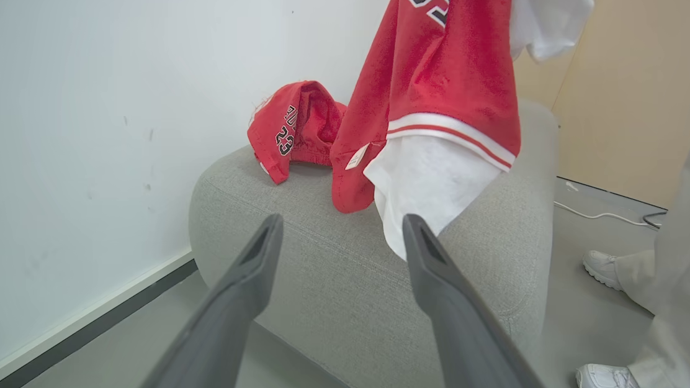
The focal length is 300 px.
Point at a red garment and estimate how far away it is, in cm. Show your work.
Location: (296, 125)
Opposite edges: (284, 86), (311, 162)
Size in the image = √((311 − 284)² + (162 − 86)²) = 81 px
Real size ≈ 11.9 cm
Depth = focal length × real size / size in the image = 300 × 11.9 / 81 = 44.1 cm
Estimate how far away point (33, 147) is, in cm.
40.3
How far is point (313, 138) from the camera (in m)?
0.435
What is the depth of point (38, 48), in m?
0.370
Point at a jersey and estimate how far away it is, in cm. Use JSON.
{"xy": [439, 89], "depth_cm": 24.4}
